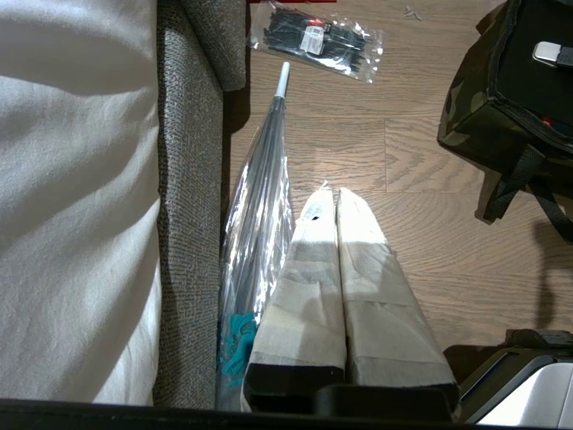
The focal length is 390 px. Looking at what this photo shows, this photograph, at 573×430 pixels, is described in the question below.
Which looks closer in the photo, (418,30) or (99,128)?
(99,128)

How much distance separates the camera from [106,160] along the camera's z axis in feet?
0.775

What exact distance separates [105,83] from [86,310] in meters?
0.137

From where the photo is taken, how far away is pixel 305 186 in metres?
0.656

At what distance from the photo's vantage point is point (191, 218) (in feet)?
1.295

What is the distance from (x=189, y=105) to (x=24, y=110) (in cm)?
23.1

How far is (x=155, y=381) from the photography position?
0.309 metres

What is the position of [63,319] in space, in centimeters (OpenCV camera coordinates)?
(-11.2, 5.2, 19.6)

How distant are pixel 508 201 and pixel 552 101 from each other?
0.145 meters

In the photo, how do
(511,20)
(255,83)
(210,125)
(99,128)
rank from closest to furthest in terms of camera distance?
(99,128)
(210,125)
(511,20)
(255,83)

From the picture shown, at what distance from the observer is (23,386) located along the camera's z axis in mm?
169

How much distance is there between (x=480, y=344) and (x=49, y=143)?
63.9cm

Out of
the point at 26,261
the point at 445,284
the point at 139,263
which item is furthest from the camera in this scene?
the point at 445,284

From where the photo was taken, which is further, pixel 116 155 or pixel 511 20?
pixel 511 20

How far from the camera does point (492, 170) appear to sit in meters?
0.647

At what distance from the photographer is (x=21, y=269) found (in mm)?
171

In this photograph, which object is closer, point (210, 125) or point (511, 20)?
point (210, 125)

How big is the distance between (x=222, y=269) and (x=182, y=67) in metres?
0.302

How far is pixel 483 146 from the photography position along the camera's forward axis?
593 mm

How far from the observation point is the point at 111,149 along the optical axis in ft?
0.796

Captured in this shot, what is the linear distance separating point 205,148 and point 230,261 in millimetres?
192

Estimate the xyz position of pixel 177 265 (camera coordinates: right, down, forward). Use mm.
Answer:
(-99, 46, 353)

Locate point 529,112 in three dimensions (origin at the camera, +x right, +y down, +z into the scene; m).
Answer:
(0.311, -0.131, 0.494)
